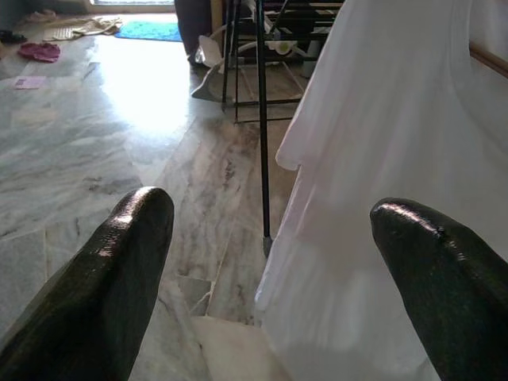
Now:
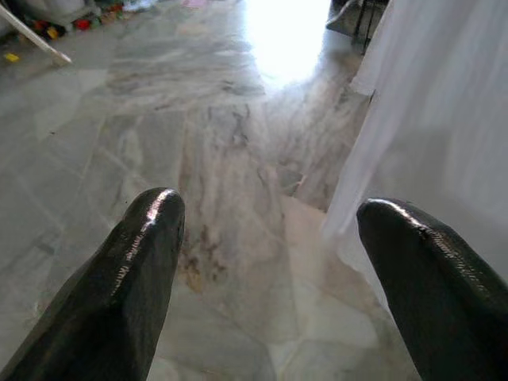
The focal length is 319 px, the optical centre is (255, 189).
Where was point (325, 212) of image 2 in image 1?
[246, 324]
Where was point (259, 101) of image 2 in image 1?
hidden
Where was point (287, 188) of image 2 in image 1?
[197, 305]
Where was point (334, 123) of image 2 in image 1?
[228, 205]
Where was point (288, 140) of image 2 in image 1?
[183, 240]
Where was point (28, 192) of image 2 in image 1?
out of view
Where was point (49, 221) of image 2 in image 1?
out of view
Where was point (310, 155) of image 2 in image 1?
[213, 252]
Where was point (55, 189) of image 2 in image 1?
out of view
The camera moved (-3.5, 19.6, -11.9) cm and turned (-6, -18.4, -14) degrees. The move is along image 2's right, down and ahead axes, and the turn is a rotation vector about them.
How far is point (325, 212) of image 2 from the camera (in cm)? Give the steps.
Match in image 1: (246, 324)
Lens distortion: small
With the camera's turn undone = (246, 324) rotated by (6, 18.4, 14) degrees = (320, 296)
Shift in y = 296 − 212 = 84 px
Pixels from centre = 296 − 189 = 107 px
Depth = (focal length × move down − pixels from centre × move ahead) ÷ shift = (319 × 19.6 − 107 × (-11.9)) ÷ 84 = (6252.4 − (-1273.3)) ÷ 84 = 7525.7 ÷ 84 = 89.6 cm
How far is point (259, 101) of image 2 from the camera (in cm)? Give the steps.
Match in image 1: hidden, so can't triangulate
Depth by eye ≈ 121.4 cm
